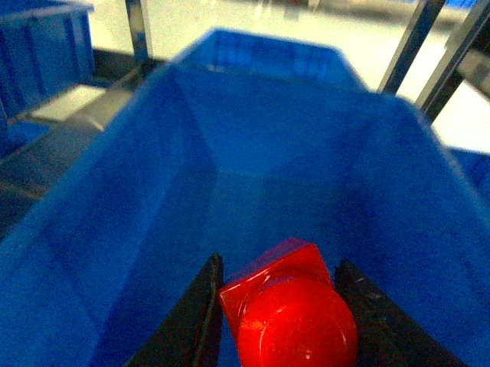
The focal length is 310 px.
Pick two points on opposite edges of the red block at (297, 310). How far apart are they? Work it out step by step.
Actual size ≈ 2.9 cm
Edge pixels: (231, 333), (339, 296)
Size in pixels = √((339 - 231)² + (333 - 296)²) = 114 px
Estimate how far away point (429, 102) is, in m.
0.746
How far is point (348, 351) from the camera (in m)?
0.071
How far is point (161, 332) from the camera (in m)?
0.067
